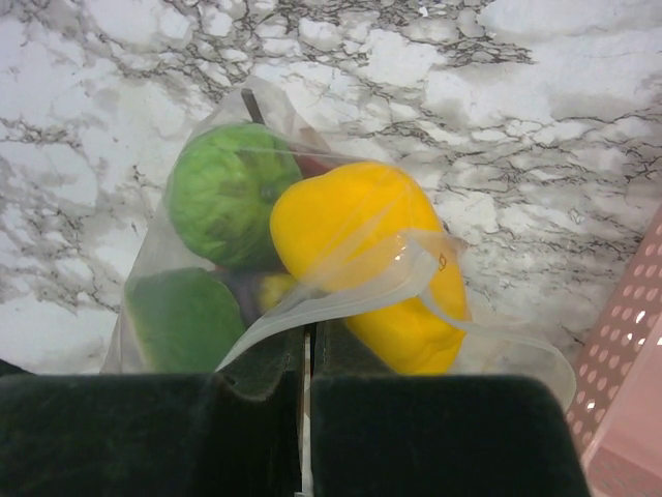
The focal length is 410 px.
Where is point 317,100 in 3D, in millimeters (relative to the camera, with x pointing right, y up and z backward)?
(-14, 122, -329)

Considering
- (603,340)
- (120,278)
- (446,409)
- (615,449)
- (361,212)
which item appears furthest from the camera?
(120,278)

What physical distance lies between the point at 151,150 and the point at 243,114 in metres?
0.093

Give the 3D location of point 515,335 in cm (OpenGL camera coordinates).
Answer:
(13.4, -6.2, -29.7)

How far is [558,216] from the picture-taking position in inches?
11.45

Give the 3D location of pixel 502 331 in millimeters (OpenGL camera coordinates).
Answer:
(125, -60, -299)

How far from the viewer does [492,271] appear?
30.0cm

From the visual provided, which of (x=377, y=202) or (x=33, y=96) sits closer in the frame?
(x=377, y=202)

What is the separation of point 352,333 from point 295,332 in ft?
0.048

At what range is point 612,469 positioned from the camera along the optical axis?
10.20 inches

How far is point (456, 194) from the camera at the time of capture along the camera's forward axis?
1.004 feet

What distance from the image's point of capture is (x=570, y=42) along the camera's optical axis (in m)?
0.289

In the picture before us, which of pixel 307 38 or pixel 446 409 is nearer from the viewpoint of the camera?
pixel 446 409

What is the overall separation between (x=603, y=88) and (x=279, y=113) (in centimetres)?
24.2

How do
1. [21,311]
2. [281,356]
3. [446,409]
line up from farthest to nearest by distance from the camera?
[21,311], [281,356], [446,409]

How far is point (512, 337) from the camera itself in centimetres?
29.8

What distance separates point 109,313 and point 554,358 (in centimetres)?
37.6

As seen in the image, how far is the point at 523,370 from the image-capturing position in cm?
29.6

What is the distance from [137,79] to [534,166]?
34.6cm

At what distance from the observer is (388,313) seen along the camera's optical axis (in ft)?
0.477

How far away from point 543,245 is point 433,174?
9.5 centimetres

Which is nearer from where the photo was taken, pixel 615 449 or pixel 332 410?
pixel 332 410

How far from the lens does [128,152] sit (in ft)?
1.203
